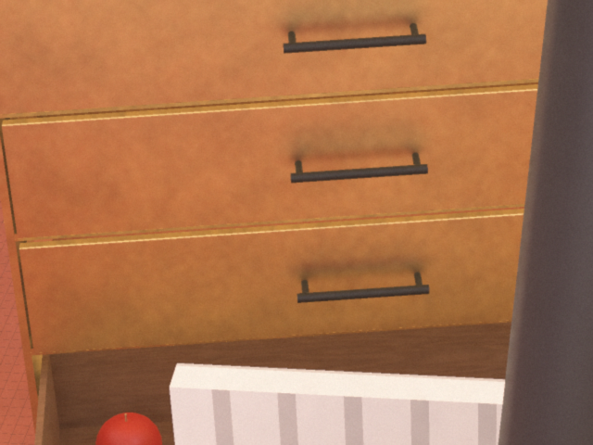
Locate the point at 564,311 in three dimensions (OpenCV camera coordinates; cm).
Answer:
(8.8, 2.9, 66.3)

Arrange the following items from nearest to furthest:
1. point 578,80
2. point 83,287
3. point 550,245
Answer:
1. point 578,80
2. point 550,245
3. point 83,287

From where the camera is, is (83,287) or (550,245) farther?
(83,287)

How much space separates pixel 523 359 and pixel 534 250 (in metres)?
0.045

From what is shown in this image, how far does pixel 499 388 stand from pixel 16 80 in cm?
122.5

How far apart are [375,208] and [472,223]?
0.365 feet

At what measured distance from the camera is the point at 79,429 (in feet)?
8.068

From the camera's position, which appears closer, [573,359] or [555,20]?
[555,20]

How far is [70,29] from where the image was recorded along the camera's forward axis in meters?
2.110

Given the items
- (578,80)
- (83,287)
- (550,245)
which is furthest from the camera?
(83,287)

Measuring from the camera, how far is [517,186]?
2.244m

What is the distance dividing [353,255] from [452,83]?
23.9cm

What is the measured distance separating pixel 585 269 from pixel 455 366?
1.805 m

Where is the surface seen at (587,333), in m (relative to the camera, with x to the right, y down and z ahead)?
(0.095, 0.036, 0.662)

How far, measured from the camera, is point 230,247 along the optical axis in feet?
7.435

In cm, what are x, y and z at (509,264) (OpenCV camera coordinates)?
(24.1, 4.8, 230.0)

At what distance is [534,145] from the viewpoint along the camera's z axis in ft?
2.159

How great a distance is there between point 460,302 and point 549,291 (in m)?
1.664

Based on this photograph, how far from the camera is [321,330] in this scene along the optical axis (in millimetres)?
2334

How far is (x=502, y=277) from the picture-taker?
2.309m

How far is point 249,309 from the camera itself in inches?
91.06

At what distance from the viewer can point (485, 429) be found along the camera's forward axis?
1.002 metres

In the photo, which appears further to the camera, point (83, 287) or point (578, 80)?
point (83, 287)
